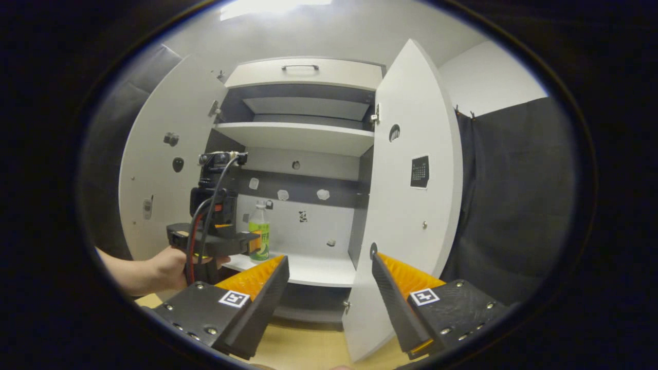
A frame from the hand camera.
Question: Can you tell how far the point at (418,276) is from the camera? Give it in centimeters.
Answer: approximately 9.2 centimeters

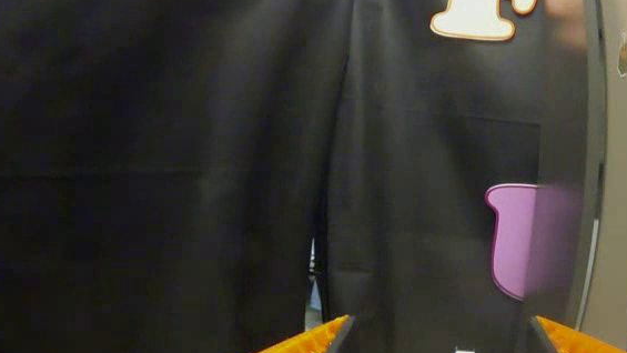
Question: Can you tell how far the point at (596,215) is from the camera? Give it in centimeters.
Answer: approximately 27.6 centimeters

